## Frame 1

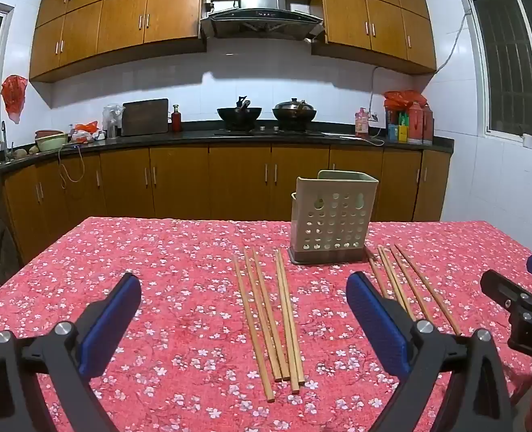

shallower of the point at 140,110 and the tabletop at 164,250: the tabletop at 164,250
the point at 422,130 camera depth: 1.73 m
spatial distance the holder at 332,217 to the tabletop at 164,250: 0.30 m
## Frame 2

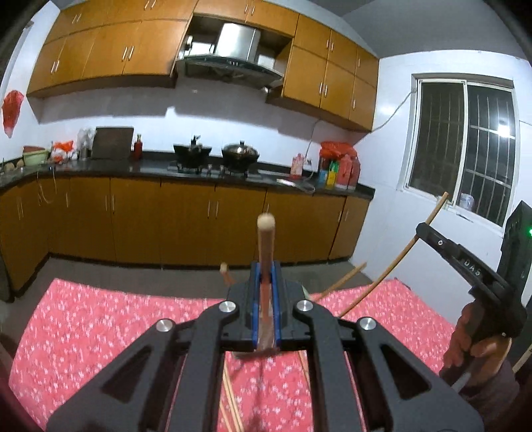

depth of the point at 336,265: 2.07 m
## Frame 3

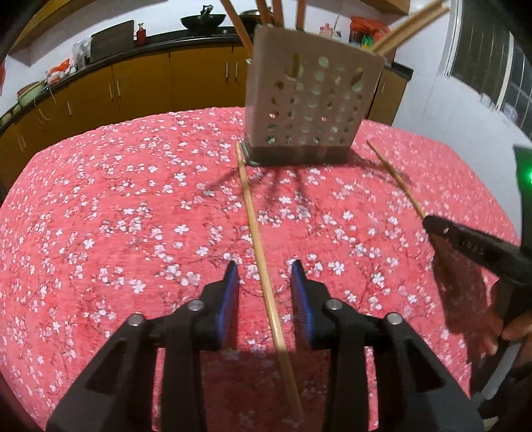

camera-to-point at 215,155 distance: 0.22 m
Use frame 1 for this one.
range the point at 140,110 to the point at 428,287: 2.15 m
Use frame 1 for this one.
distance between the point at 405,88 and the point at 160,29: 2.25 m
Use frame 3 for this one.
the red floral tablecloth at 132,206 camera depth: 0.16 m
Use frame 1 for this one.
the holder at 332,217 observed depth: 0.38 m
